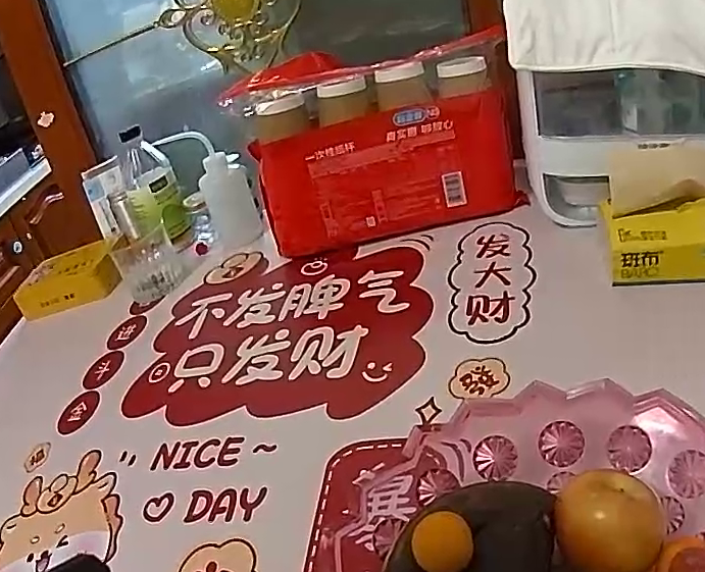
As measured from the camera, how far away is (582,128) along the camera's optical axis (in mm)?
598

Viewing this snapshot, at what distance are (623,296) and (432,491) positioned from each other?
30.0cm

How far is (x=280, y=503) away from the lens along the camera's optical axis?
1.474ft

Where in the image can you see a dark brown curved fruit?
[498,547]

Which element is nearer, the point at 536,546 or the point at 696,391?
the point at 536,546

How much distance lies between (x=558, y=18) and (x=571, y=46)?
3.1 cm

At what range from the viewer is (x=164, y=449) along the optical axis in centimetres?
54.3

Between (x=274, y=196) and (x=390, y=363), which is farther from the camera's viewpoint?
(x=274, y=196)

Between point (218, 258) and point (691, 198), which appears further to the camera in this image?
point (218, 258)

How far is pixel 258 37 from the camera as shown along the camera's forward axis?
82.1cm

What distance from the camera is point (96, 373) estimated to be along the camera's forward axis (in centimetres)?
69.7

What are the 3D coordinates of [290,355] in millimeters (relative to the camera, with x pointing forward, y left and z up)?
(603, 60, -65)

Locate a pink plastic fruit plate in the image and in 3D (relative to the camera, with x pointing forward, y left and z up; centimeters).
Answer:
[692, 455], at (32.0, -20.1, -9.4)

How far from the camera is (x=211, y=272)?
809 mm

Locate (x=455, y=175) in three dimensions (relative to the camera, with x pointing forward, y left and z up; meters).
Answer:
(0.706, -0.112, 0.129)

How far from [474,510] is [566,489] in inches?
2.10

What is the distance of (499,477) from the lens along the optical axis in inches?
14.45

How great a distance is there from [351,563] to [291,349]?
0.309 m

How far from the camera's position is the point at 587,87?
22.79 inches
